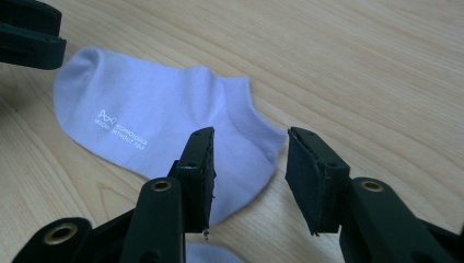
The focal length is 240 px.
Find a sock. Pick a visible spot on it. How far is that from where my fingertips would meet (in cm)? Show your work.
Where the fingertips would meet: at (250, 145), depth ≈ 11.2 cm
Sock: at (134, 103), depth ≈ 17.0 cm
Forward = object depth - fingertip depth = 17.0 - 11.2 = 5.8 cm
Right of the fingertips ≈ -7.9 cm
Down from the fingertips ≈ -2.6 cm
Distance = √(forward² + right² + down²) = √(5.8² + (-7.9)² + (-2.6)²) = 10.1 cm
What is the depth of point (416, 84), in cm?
14.6
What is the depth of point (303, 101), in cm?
15.3
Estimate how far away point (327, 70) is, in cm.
16.2
